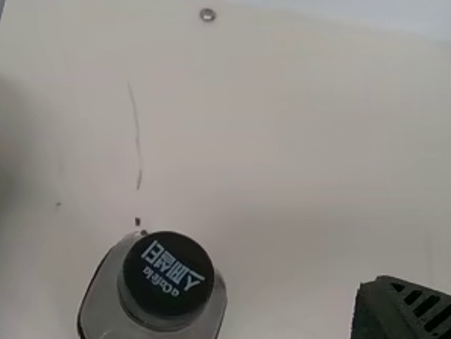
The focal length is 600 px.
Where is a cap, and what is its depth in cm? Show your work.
Location: (167, 269)
Opposite edges: (138, 321), (192, 240)
Size in pixels = sqrt((192 - 138)**2 + (321 - 240)**2) = 97 px
Physical size ~ 4.0 cm
Distance = focal length * physical size / size in pixels = 600 * 4.0 / 97 = 24.7 cm
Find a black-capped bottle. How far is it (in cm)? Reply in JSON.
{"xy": [151, 313], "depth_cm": 23.3}
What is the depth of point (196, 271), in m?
0.241
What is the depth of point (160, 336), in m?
0.246
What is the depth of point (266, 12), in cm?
52.4
